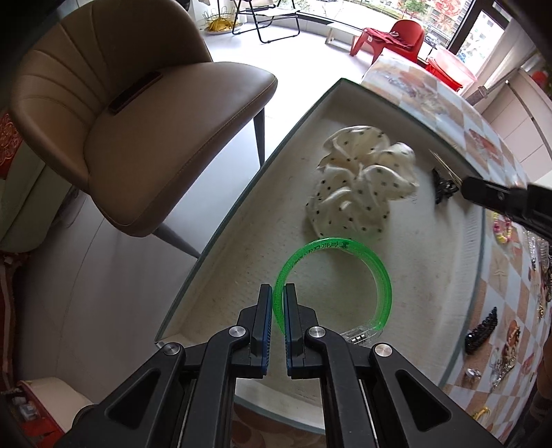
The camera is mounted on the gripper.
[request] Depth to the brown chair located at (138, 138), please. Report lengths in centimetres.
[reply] 32.7
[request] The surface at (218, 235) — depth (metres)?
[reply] 0.126
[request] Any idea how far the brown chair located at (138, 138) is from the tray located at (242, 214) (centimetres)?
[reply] 36.5
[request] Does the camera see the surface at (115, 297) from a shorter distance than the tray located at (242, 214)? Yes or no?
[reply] no
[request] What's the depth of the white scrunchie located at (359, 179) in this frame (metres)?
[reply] 0.132
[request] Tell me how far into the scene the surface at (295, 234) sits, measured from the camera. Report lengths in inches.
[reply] 6.3
